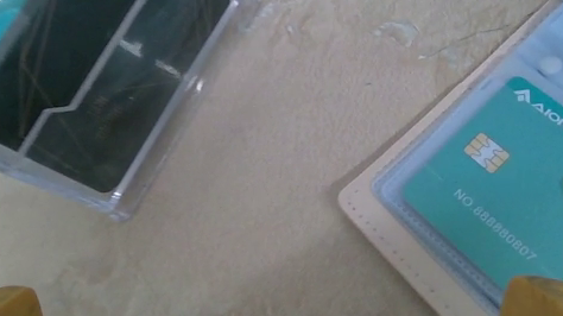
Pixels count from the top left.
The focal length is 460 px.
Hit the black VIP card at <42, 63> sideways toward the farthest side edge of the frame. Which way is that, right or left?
Right
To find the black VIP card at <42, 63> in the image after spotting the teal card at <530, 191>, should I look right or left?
Left
